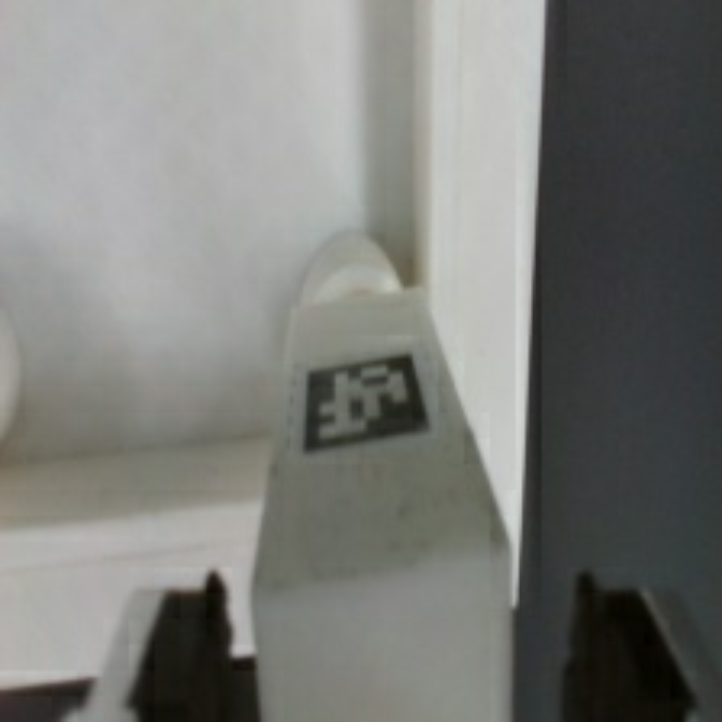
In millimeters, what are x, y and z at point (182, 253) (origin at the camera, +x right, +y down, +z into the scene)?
(-54, -17, 149)

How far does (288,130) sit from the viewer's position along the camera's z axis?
0.15 meters

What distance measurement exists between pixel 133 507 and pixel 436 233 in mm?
91

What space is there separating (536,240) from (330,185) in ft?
0.22

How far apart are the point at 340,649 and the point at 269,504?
0.052ft

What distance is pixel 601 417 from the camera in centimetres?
17.5

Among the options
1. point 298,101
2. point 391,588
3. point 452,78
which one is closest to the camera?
point 391,588

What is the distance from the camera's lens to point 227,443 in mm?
159

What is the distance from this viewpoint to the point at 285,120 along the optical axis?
0.14 metres

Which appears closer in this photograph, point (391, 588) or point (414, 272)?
point (391, 588)

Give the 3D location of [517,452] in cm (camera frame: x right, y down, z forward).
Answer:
(4.2, 1.5, 14.2)

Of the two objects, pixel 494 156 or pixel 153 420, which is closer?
pixel 494 156

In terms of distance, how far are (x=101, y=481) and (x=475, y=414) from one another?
0.351 feet

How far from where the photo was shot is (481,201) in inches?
5.05

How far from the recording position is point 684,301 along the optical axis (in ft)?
0.56

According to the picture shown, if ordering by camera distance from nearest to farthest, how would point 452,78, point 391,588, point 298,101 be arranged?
1. point 391,588
2. point 452,78
3. point 298,101

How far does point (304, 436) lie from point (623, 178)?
0.13 meters

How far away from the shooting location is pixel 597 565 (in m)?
0.19

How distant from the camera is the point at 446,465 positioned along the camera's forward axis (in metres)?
0.07

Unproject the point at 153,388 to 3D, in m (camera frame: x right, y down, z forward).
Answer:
(-0.065, 0.006, 0.155)

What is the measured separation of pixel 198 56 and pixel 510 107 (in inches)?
3.31

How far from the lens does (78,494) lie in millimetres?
143

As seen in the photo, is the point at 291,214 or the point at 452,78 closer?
the point at 452,78
